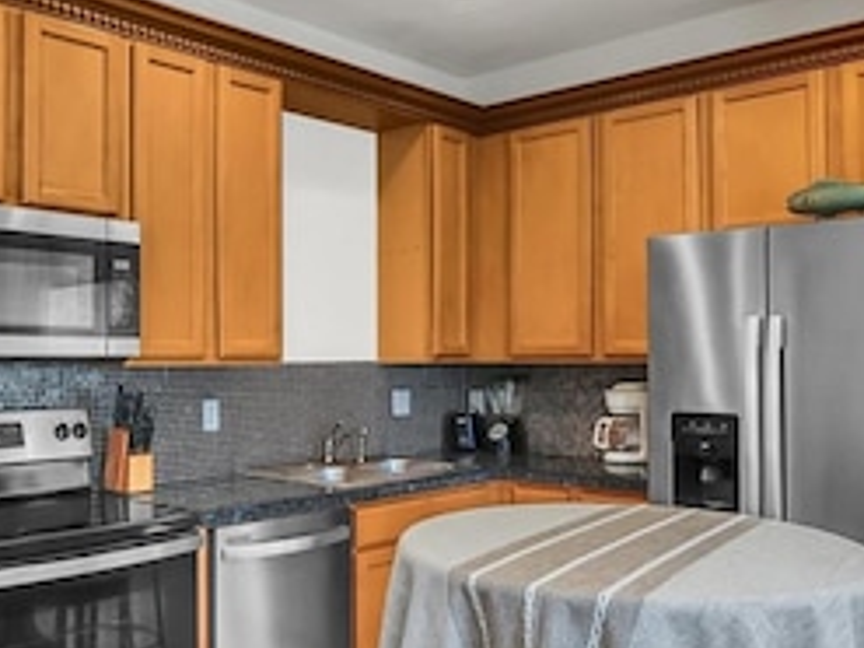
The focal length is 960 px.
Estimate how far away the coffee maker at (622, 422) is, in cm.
406.2
